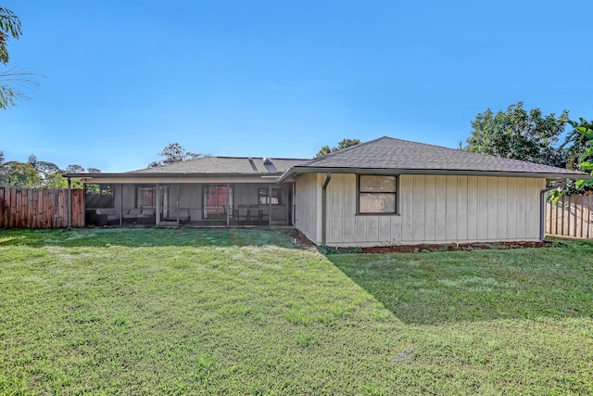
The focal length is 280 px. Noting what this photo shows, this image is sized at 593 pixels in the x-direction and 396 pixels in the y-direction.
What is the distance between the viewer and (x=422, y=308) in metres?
3.56

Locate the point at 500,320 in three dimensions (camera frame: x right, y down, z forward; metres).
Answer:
(2.32, 1.39, 3.23)

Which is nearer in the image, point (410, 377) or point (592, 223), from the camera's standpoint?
point (410, 377)

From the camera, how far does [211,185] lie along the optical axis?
13.7 meters

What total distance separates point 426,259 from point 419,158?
351cm

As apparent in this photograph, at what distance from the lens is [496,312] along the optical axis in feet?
11.3

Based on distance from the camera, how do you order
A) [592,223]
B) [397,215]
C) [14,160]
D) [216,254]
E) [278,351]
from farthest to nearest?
1. [14,160]
2. [592,223]
3. [397,215]
4. [216,254]
5. [278,351]

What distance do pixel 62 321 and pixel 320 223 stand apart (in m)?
5.48

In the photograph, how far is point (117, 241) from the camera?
8.09 m

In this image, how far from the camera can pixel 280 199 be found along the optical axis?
45.0ft

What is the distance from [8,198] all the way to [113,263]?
28.1 feet

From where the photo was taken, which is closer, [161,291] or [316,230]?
[161,291]

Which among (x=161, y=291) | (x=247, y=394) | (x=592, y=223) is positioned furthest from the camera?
(x=592, y=223)

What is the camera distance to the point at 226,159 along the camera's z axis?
634 inches

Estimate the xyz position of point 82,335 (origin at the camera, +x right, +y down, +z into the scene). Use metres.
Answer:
(-2.14, 1.38, 2.86)

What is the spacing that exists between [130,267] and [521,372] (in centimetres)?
589

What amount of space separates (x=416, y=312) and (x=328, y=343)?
1331 millimetres

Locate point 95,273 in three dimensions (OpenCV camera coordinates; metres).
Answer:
(-3.55, 1.33, 5.03)

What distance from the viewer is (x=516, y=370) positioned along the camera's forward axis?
2.32 metres

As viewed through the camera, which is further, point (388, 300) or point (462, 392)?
point (388, 300)

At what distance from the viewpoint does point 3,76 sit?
13.8 feet

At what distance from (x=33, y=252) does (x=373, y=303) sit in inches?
294

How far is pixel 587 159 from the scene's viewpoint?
10617mm
